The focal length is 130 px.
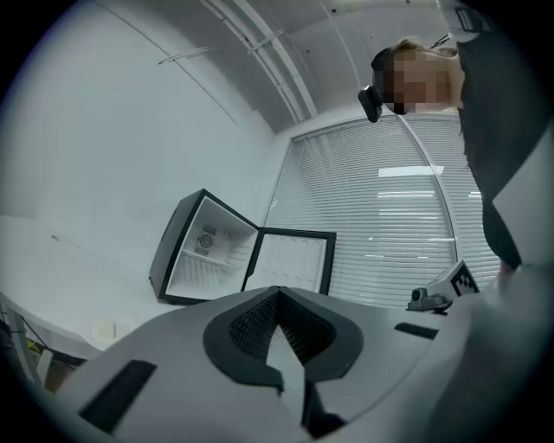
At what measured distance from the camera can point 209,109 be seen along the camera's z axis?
81.3 centimetres

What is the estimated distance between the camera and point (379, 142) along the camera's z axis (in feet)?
2.45

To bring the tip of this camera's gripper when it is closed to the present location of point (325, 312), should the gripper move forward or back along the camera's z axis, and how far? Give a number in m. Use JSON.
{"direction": "back", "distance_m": 0.046}

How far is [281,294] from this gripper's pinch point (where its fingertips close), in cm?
1.5

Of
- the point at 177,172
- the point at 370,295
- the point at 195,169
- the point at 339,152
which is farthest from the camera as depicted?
the point at 339,152

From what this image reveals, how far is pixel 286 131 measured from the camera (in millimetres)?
1430

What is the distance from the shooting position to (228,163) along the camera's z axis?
98.4 cm

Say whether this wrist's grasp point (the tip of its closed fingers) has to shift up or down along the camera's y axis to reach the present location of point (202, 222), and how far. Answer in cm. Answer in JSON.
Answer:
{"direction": "up", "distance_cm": 5.3}

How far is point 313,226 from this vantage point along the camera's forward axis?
2.413ft

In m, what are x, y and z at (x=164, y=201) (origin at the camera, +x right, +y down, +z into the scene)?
(-0.653, -0.126, 0.621)

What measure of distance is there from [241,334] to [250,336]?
0.43 inches

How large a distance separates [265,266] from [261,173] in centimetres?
91.7

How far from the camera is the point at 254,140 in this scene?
122.8cm

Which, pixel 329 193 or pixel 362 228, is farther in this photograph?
pixel 329 193

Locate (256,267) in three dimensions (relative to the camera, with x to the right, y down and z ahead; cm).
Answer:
(-10.3, 23.9, 66.6)

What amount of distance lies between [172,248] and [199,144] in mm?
774

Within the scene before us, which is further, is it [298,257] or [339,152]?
[339,152]

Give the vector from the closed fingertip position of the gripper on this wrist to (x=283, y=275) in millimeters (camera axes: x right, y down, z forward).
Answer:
(27, 201, 490)

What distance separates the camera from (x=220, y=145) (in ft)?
3.03

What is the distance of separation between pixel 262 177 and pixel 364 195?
0.86 metres

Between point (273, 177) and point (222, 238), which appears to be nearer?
point (222, 238)

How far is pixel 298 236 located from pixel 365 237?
0.34m

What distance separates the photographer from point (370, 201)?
62.8 centimetres

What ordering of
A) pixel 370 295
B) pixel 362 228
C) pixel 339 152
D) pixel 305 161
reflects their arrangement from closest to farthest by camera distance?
pixel 370 295 → pixel 362 228 → pixel 339 152 → pixel 305 161

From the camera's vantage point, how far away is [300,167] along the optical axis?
40.43 inches

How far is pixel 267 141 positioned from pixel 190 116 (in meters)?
0.91

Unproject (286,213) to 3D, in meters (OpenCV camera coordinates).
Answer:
(0.073, -0.063, 0.875)
